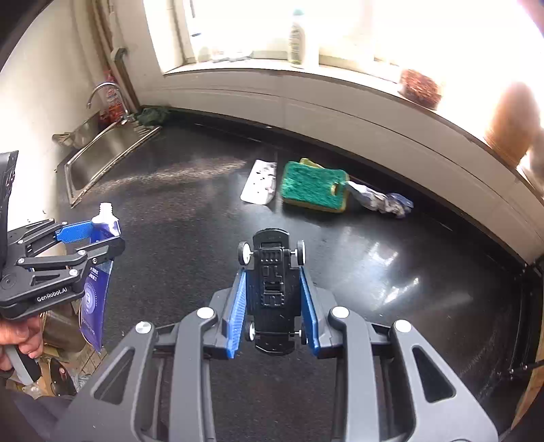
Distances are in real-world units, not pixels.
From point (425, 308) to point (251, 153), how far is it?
0.424 m

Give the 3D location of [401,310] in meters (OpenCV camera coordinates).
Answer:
(0.171, 0.117, 0.223)

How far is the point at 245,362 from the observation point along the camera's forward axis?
0.205 metres

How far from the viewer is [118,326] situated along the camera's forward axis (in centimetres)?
22.4

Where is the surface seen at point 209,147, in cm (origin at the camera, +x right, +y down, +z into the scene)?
(-15.0, -17.9, 45.4)

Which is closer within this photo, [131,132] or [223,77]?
[223,77]

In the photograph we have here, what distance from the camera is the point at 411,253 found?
0.268 m

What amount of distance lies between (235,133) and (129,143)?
0.393m

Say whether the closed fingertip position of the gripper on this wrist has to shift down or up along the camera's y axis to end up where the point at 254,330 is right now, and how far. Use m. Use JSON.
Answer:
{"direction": "down", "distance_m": 0.027}

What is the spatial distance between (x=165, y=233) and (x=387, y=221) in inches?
14.57

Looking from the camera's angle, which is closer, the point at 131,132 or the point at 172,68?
the point at 172,68

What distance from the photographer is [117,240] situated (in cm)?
14.6

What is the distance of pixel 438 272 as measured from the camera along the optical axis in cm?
24.4

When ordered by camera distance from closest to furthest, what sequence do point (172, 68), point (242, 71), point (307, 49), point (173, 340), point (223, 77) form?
point (173, 340) < point (307, 49) < point (242, 71) < point (223, 77) < point (172, 68)

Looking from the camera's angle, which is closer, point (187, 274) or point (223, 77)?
point (187, 274)

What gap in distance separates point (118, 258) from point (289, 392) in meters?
0.344

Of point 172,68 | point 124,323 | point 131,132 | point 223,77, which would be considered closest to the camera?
point 124,323

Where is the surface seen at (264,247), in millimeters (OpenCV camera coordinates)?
(-5, 14, 117)

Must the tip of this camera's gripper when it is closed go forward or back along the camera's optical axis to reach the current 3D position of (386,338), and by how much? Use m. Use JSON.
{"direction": "back", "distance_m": 0.068}

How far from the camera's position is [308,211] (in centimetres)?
32.5

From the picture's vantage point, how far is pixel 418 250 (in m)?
0.269

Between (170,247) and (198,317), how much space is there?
0.268m

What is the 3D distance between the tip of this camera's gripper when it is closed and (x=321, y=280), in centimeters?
15.0

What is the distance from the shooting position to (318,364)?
0.198 meters

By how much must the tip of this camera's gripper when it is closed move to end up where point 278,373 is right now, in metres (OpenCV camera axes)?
(0.005, 0.138, 0.066)

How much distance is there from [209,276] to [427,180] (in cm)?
37.8

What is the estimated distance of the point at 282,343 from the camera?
10.9 cm
